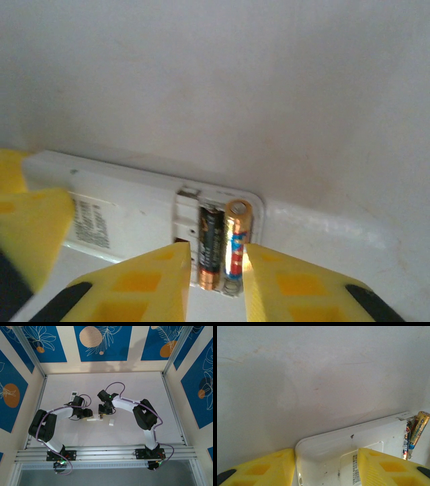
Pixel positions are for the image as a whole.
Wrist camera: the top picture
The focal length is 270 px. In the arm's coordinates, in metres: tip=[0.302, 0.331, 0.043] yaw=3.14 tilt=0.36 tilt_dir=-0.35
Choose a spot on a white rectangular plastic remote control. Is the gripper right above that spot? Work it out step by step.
White rectangular plastic remote control: at (121, 208)
Spot straight below the gripper: (229, 233)
Error right in the picture ≈ -0.049 m
Error up in the picture ≈ 0.004 m
Picture right, in the arm's axes = (cos(yaw), sin(yaw)) = (cos(3.14), sin(3.14)) = (-1.000, 0.002)
Picture up, in the arm's axes = (-sin(yaw), cos(yaw)) = (-0.002, -1.000)
Move = error right × picture right + error up × picture up = -0.049 × (-1.000, 0.002) + 0.004 × (-0.002, -1.000) = (0.049, -0.004) m
Goal = tip + move = (0.302, 0.331) + (0.049, -0.004) = (0.351, 0.327) m
Distance to move = √(0.049² + (-0.004)²) = 0.049 m
Lined up (within 0.02 m)? 0.049 ≥ 0.02, so no
